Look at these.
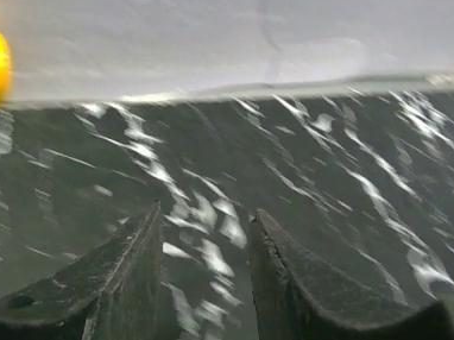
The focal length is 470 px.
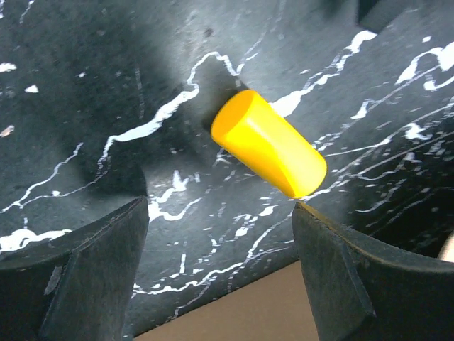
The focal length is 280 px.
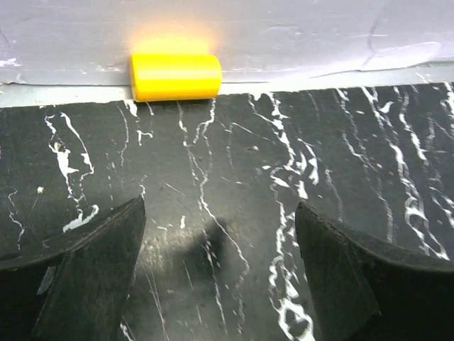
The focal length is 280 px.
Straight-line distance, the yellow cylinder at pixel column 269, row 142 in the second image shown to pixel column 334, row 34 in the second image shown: 3 in.
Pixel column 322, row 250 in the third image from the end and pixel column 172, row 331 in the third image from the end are 3 in apart.
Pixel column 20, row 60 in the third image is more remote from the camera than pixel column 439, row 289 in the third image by 5 in.
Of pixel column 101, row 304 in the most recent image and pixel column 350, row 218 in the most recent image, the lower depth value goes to pixel column 101, row 304 in the most recent image.
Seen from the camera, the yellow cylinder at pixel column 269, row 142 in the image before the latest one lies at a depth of 5 in.
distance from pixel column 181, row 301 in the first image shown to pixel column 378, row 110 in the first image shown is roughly 9 in
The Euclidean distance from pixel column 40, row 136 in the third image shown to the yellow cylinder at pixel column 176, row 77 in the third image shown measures 4 in.
